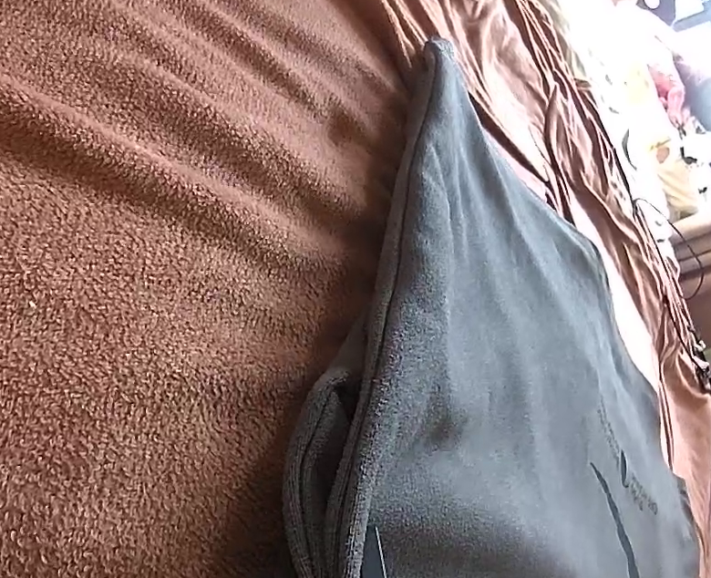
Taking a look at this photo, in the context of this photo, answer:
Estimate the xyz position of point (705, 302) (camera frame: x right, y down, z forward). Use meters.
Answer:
(1.217, -0.010, 1.683)

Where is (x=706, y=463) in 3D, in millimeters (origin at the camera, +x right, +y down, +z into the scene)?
(624, 273, 811)

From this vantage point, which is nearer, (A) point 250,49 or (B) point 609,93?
(A) point 250,49

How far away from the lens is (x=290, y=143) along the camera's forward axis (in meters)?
0.183

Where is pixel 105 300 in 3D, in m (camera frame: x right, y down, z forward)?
(-0.051, 0.001, 0.107)

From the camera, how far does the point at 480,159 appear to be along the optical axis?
280 mm

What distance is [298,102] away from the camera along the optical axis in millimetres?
201

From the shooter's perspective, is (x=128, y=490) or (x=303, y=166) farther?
(x=303, y=166)

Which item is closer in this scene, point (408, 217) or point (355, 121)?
point (408, 217)

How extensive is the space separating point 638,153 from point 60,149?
1529mm

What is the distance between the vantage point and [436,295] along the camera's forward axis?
174 mm

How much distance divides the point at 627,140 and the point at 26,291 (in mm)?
1471

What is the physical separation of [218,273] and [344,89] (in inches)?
5.25

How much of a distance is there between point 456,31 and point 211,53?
39.5 cm

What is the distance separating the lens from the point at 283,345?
0.474 feet

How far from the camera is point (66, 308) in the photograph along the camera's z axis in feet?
0.326

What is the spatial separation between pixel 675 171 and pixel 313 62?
1829mm

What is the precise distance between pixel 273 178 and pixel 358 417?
3.17 inches

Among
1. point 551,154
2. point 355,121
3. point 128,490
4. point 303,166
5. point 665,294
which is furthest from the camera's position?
point 665,294

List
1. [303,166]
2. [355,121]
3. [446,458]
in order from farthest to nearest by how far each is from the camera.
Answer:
1. [355,121]
2. [303,166]
3. [446,458]

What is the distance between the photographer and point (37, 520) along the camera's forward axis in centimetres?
7.8

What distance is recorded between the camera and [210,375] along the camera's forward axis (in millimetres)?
121

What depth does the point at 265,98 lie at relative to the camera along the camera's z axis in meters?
0.183
